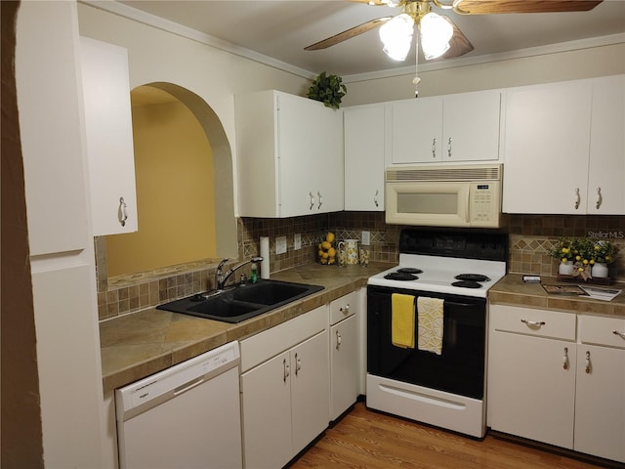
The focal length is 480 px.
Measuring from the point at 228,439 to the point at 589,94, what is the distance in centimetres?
260

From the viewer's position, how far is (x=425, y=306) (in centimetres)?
285

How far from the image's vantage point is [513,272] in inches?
126

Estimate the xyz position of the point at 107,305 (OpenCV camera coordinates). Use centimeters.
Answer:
(-96, 33, 224)

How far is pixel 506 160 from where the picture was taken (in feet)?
9.48

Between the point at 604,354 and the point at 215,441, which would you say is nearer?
the point at 215,441

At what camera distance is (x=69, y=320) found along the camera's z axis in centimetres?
130

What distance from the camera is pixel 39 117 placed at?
1184 millimetres

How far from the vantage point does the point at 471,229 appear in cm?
331

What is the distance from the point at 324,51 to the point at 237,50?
554 millimetres

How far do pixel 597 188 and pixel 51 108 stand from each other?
2689mm

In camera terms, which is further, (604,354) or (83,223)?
(604,354)

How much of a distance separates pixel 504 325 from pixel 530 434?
630 millimetres

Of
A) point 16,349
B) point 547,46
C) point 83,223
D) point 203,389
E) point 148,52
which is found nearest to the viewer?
point 16,349

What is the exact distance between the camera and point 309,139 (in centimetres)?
312

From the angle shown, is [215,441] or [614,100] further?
[614,100]

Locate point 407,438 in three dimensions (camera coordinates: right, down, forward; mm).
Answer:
(568, 1214, 2840)

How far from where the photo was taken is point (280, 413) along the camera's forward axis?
243cm

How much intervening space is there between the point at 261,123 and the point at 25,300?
270 cm

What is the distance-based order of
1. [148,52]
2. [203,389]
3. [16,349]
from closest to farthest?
[16,349]
[203,389]
[148,52]

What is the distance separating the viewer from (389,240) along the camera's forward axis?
366cm

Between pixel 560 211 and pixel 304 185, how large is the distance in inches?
60.6

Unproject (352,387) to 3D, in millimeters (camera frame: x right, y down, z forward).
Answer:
(260, 1003, 3125)
